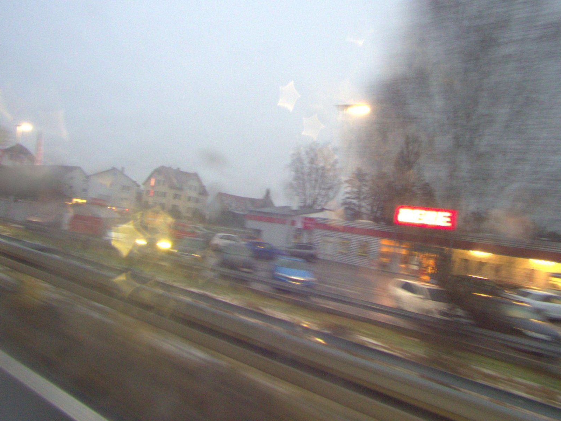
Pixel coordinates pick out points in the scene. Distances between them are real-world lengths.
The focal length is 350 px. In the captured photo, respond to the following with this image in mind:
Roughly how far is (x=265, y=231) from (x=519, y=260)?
4378 cm

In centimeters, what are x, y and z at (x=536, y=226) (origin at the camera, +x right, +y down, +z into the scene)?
(368, 21, 480)

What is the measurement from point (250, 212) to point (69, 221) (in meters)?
27.7

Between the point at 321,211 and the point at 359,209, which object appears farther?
the point at 321,211

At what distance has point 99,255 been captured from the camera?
20.2 m

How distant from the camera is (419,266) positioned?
5.52 metres

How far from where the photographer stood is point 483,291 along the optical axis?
5.29 m

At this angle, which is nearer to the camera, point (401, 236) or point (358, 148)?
point (401, 236)

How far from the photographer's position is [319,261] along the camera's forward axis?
14445 millimetres

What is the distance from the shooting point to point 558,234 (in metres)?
4.83

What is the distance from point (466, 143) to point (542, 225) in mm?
1634

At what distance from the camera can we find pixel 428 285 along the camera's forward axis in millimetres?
5274

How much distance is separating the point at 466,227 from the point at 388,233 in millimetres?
1207

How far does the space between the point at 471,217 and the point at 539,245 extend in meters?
0.88

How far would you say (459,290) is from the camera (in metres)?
4.82

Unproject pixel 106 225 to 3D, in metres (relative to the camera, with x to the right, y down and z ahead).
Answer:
(-12.48, 1.07, 25.52)

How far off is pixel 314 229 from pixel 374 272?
10147mm

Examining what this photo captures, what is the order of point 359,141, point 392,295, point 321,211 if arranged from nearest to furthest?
point 359,141
point 392,295
point 321,211

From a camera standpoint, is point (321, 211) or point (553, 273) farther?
point (321, 211)

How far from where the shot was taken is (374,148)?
5.24m

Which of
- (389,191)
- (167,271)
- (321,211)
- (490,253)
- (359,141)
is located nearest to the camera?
(490,253)

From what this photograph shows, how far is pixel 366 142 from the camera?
5184 millimetres

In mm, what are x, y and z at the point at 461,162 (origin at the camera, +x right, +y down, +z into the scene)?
(2198, -556, 4102)
